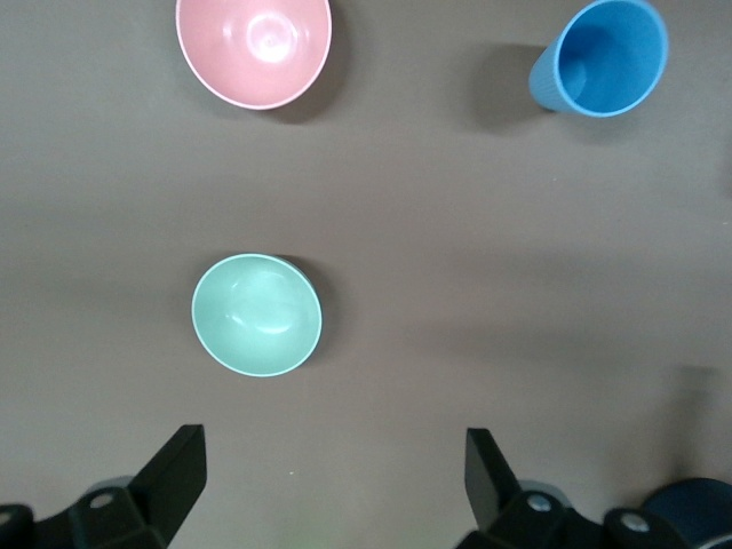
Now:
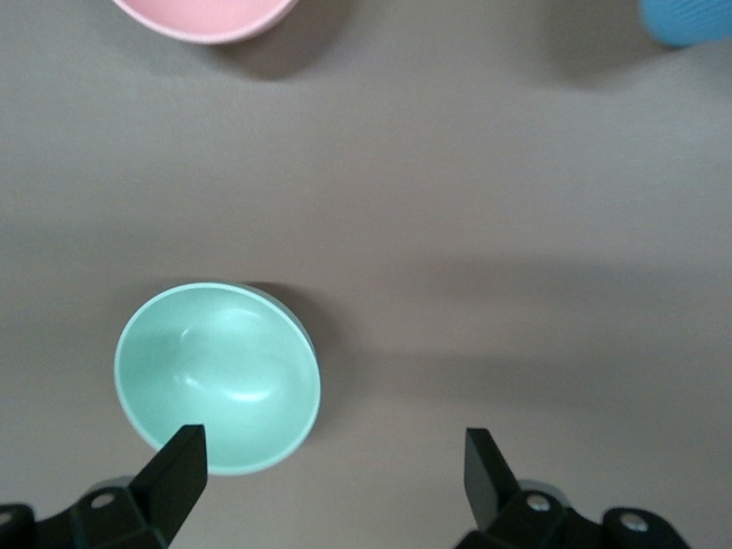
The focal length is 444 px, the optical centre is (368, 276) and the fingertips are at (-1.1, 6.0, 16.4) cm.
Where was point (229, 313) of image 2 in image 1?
[262, 275]
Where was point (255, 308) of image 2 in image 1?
[280, 271]
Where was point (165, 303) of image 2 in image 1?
[223, 267]
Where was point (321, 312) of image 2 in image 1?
[324, 277]
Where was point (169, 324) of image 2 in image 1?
[224, 280]
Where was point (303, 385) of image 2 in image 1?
[310, 324]
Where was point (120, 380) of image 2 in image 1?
[195, 314]
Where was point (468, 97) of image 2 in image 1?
[421, 138]
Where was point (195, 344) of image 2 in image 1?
[239, 294]
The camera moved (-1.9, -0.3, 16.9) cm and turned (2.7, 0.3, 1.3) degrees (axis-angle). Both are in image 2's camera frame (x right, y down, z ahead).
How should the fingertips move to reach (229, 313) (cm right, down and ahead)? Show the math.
Match in image 1: (262, 275)
Lens distortion: small
Corrected for the turn = (262, 275) rotated by (-2.7, -0.3, -1.3) degrees = (260, 298)
Disparity in x = 260 - 229 = 31 px
Pixels from centre = 260 - 368 = -108 px
Depth = (focal length * move right - pixels from centre * move ahead) / disparity = (444 * (-1.9) - (-108) * 16.9) / 31 = (-843.6 - (-1825.2)) / 31 = 981.6 / 31 = 31.7 cm
Right of the camera = (x - centre x) * depth / focal length = (229 - 368) * 31.7 / 444 = -9.9 cm
Down from the camera = (y - centre y) * depth / focal length = (313 - 276) * 31.7 / 444 = 2.6 cm
Offset = (right, down, depth) - fingertips = (-9.9, 2.6, 31.7) - (-1.1, 6.0, 16.4) = (-8.8, -3.4, 15.3) cm
Would the fingertips close on that exact spot? no
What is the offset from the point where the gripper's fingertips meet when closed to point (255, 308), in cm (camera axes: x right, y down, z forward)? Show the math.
Match in image 1: (280, 271)
Lens distortion: small, but the shift is too small to rely on once the turn is undone
Depth ~ 32.1 cm
Right of the camera = (x - centre x) * depth / focal length = (255 - 368) * 32.1 / 444 = -8.2 cm
Down from the camera = (y - centre y) * depth / focal length = (308 - 276) * 32.1 / 444 = 2.3 cm
Offset = (right, down, depth) - fingertips = (-8.2, 2.3, 32.1) - (-1.1, 6.0, 16.4) = (-7.1, -3.7, 15.7) cm
Would the fingertips close on that exact spot? no
